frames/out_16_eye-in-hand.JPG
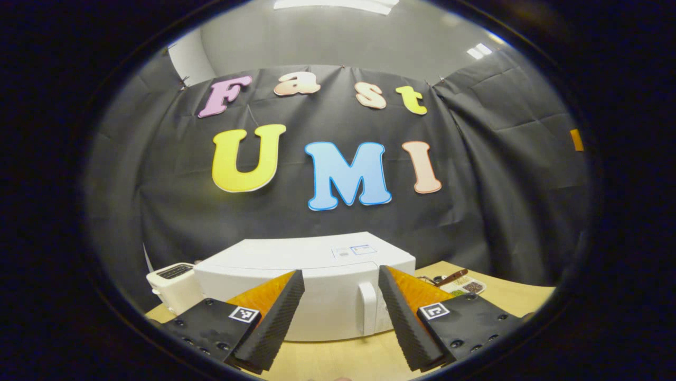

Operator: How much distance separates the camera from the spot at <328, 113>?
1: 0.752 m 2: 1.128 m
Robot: 1
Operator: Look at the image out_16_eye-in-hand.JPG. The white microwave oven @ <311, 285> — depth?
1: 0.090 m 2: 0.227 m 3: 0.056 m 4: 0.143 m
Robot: 2
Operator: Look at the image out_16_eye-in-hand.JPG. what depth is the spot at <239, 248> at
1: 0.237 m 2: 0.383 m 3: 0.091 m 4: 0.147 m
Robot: 2
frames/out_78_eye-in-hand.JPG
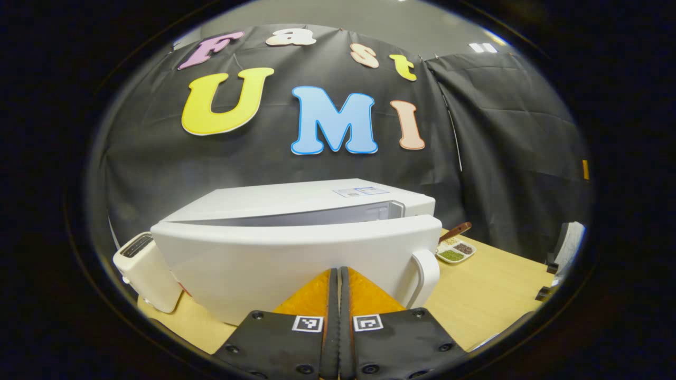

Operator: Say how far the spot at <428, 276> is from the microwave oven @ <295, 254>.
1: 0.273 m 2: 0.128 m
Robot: 2
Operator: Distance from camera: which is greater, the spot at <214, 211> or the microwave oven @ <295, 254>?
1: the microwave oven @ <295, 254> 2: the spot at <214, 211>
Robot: 2
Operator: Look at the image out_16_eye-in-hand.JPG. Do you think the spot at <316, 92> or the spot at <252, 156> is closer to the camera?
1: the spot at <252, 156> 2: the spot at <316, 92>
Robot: 1
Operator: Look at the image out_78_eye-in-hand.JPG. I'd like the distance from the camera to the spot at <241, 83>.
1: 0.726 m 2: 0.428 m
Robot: 2
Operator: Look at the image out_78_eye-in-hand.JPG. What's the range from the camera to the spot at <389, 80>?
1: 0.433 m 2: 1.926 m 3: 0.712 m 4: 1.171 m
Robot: 3
